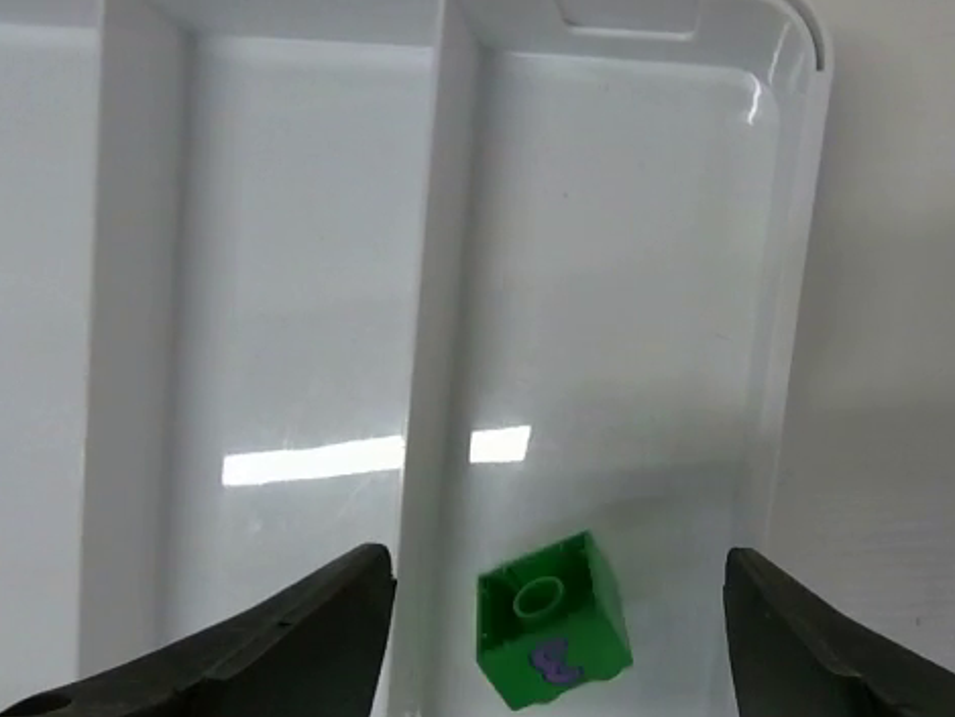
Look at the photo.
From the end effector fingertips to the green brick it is 2.6 cm.
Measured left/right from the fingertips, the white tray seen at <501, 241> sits 1.7 cm left.
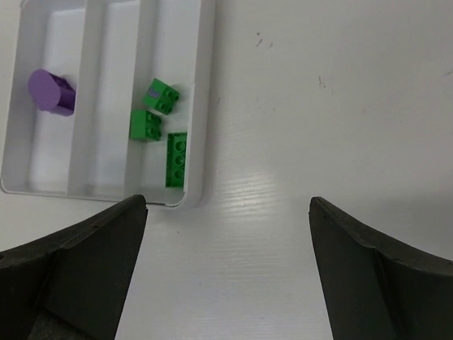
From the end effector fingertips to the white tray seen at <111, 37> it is 36.6 cm.
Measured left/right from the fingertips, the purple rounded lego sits 22.9 cm left.
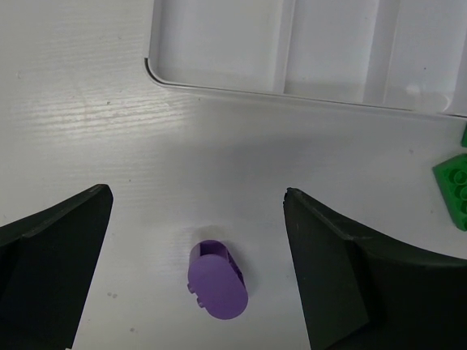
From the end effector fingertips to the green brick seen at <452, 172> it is 25.9 cm.
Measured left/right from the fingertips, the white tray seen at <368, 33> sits 14.0 cm right.
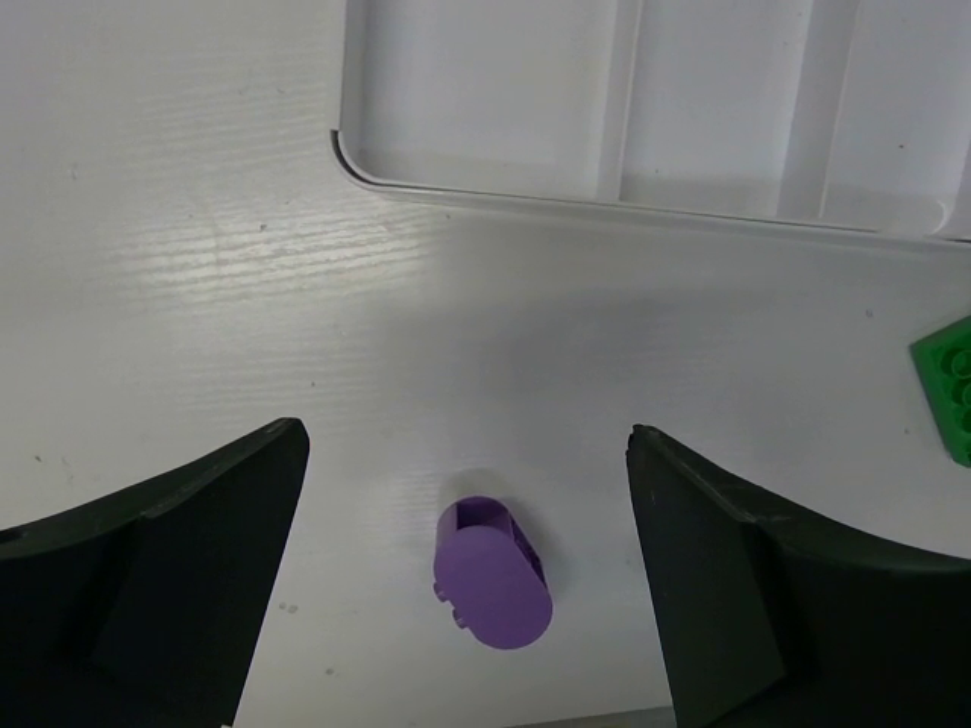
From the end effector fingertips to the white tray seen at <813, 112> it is 21.3 cm.
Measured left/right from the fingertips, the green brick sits 21.2 cm right.
